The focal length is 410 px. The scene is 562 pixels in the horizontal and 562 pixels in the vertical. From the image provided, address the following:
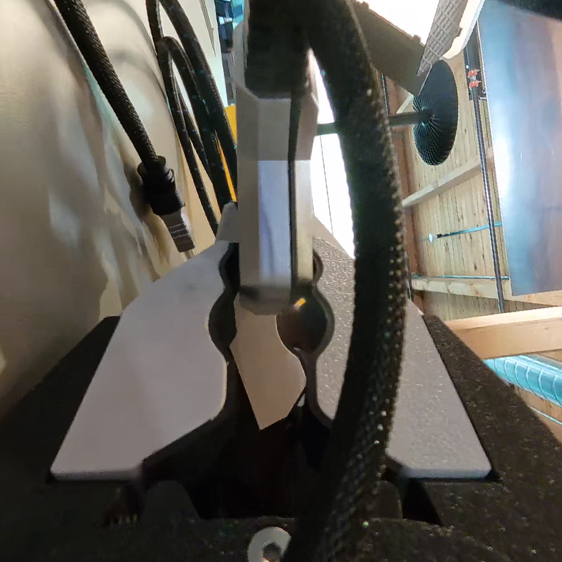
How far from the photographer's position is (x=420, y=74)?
2.325 ft

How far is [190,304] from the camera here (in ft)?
0.317

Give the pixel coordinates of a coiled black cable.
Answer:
(188, 85)

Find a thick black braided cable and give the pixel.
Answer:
(361, 190)

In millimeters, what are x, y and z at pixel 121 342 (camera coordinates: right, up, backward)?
(-34, -13, -86)

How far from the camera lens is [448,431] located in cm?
7.0

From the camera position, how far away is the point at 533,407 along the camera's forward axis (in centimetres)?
376.2

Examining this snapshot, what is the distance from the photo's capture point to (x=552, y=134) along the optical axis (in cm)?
213.6

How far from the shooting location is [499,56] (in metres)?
2.140

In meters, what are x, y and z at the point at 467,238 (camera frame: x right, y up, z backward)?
(2.208, 0.512, -4.894)

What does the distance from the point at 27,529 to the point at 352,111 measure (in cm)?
7.4

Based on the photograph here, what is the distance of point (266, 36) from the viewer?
2.92 inches

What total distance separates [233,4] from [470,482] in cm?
486.9

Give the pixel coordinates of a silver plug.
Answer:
(169, 206)

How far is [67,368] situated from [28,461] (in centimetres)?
2.0

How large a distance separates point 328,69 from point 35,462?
0.077 meters

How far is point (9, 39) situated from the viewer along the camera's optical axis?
0.096 metres
